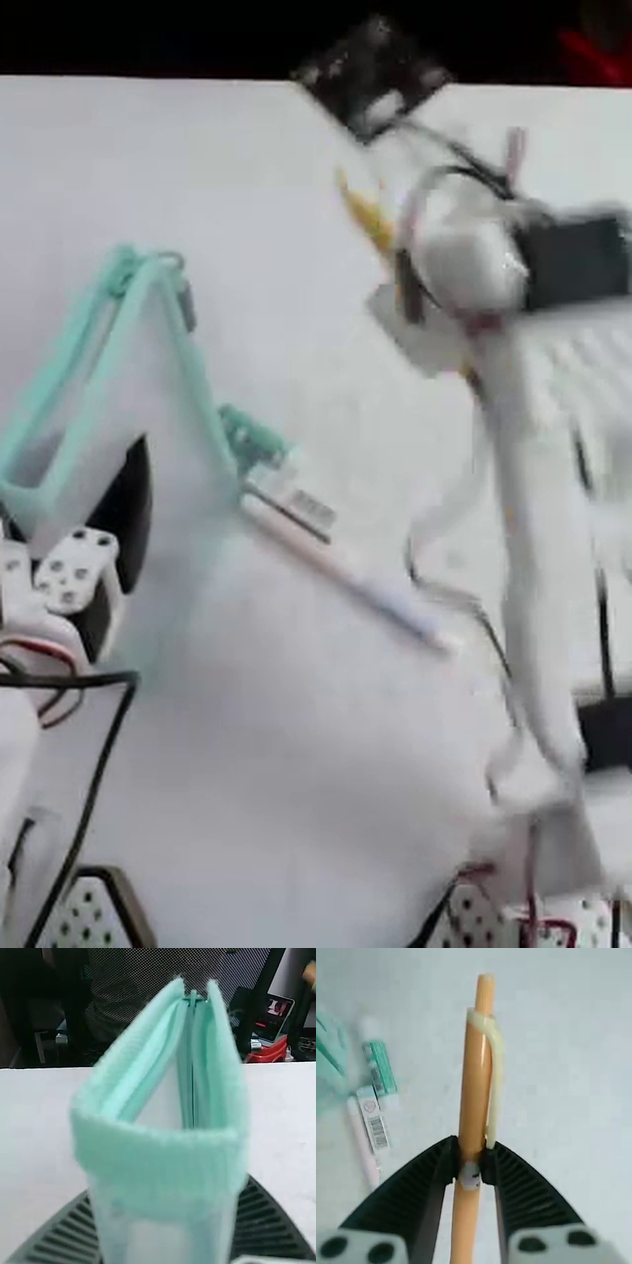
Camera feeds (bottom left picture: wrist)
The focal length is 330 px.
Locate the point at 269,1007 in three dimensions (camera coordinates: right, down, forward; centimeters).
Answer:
(51.8, -45.7, 151.2)

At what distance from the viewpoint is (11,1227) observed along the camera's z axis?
0.277m

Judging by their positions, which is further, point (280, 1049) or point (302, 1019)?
point (302, 1019)

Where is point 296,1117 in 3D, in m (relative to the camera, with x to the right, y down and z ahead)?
(0.178, 0.015, 0.419)

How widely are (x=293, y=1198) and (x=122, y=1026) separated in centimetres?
74.9

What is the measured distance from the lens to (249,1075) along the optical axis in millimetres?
503

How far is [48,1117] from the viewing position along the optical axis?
39.7 centimetres

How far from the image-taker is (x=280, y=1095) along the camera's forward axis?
460mm

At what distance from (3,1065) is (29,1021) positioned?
1.270ft

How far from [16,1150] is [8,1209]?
7.6 centimetres

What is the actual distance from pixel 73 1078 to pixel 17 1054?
1.098 metres

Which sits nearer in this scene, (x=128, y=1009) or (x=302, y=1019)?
(x=128, y=1009)

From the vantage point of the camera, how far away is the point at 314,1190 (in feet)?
1.062

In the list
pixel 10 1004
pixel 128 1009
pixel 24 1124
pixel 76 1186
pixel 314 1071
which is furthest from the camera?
pixel 10 1004

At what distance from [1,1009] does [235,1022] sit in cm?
96.2

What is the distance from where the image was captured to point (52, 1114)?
0.403 meters

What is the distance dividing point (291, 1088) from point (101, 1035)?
647 mm

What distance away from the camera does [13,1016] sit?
142.6cm

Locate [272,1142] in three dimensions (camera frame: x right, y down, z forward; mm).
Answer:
(134, 42, 378)

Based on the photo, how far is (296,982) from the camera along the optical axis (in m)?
2.568

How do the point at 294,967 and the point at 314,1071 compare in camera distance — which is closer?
the point at 314,1071

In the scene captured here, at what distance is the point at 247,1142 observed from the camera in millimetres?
355

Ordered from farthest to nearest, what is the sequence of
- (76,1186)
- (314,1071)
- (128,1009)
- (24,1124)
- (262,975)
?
(128,1009) > (262,975) > (314,1071) > (24,1124) > (76,1186)
